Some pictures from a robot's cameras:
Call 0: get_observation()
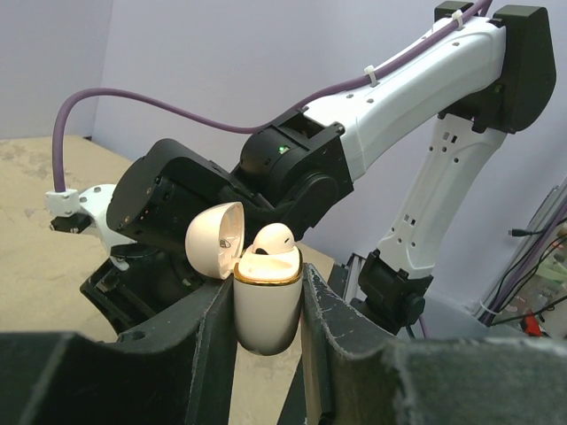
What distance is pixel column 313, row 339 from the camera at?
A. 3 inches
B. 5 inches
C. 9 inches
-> A
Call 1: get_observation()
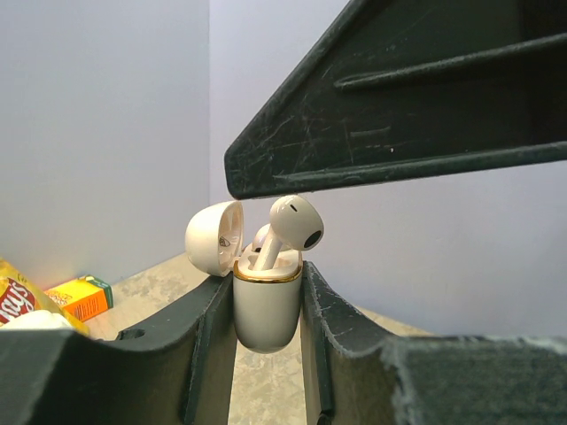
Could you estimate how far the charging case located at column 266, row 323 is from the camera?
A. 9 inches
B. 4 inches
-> B
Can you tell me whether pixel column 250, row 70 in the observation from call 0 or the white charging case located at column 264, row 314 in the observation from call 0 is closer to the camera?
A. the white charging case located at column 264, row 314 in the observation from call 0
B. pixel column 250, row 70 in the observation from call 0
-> A
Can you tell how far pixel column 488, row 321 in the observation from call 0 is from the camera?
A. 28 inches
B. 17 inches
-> A
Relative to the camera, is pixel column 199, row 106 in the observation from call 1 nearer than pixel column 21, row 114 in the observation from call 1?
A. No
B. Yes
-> A
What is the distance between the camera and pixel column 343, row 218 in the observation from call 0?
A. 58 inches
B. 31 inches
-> B
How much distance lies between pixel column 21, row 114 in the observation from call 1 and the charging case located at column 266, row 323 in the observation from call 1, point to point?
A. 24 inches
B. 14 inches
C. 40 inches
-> A
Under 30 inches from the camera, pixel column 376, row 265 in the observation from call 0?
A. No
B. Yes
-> B
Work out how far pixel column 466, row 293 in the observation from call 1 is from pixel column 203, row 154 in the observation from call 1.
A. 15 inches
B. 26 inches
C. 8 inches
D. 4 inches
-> B
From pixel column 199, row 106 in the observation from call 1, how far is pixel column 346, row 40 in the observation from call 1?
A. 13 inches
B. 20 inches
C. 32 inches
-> C
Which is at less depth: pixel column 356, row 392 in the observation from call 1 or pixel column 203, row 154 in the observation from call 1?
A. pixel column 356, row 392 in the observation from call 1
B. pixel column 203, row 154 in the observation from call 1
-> A
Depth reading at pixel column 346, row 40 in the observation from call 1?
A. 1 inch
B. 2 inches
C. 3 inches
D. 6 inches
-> C
